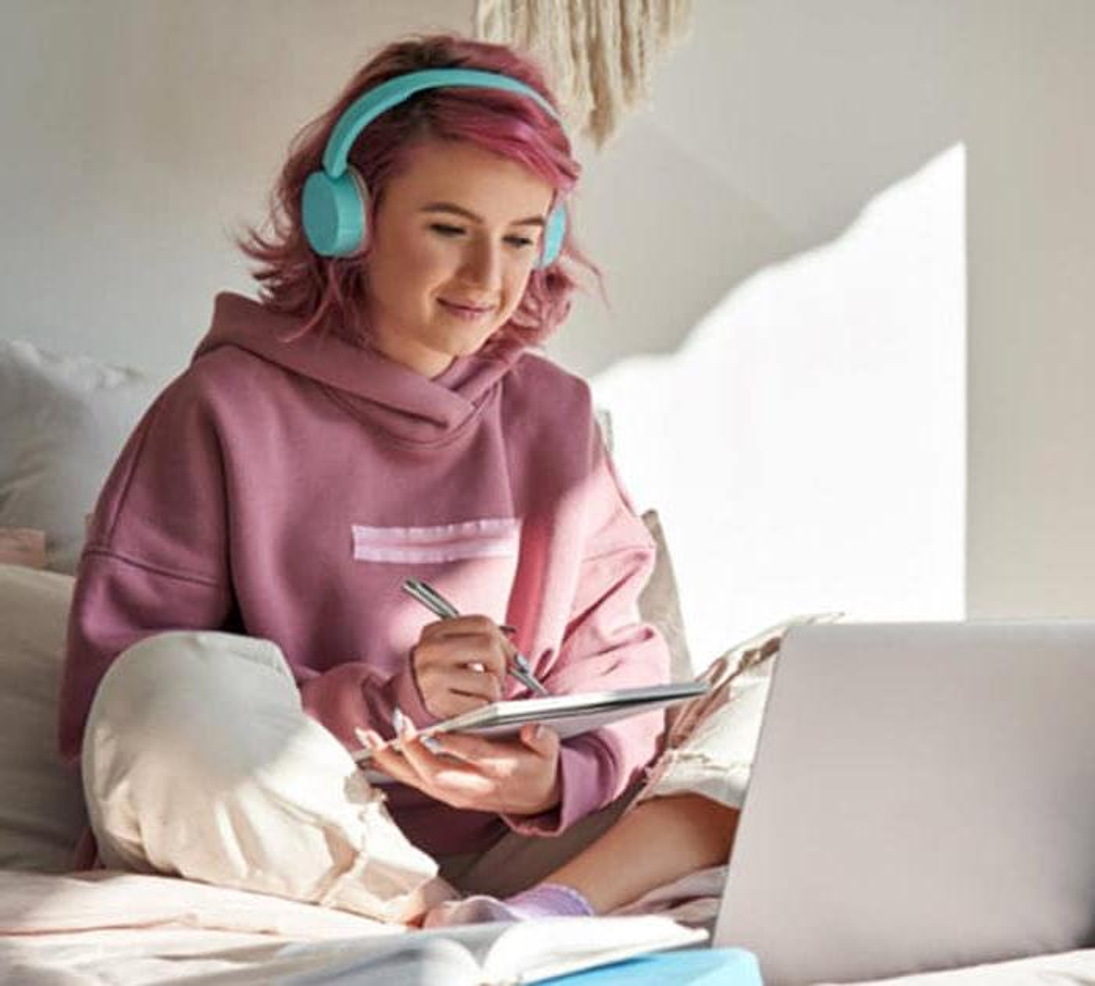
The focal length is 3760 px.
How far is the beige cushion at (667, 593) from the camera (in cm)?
337.6
